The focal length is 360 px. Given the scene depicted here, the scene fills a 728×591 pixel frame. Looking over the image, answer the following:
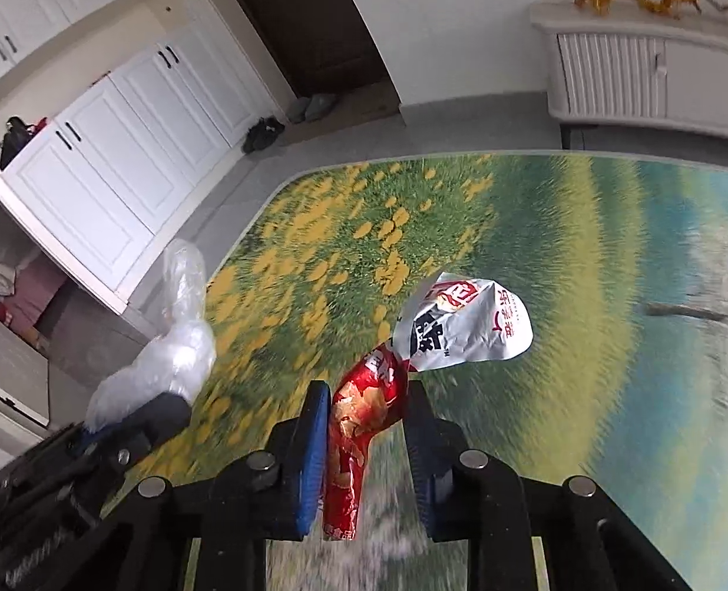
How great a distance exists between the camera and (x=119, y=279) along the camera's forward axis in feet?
4.926

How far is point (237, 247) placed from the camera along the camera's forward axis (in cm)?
33.0

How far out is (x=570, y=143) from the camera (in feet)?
2.917

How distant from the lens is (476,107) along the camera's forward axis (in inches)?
45.23

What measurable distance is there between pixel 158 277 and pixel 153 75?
1103mm

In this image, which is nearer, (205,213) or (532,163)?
(532,163)

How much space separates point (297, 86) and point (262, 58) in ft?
1.035

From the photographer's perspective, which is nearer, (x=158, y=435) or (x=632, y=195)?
(x=158, y=435)

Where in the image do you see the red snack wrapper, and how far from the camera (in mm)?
(366, 409), 106 mm

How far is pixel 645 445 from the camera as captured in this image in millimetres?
103

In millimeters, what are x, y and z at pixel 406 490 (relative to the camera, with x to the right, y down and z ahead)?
(18, 83, 139)

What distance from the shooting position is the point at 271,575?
0.433ft

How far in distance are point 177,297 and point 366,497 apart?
0.126 meters

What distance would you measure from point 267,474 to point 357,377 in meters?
0.047

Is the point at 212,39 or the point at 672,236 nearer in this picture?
the point at 672,236

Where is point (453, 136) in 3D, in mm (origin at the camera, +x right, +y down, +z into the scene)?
(311, -559, 1159)

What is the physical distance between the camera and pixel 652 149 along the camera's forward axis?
0.739m

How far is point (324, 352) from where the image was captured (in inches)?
8.10
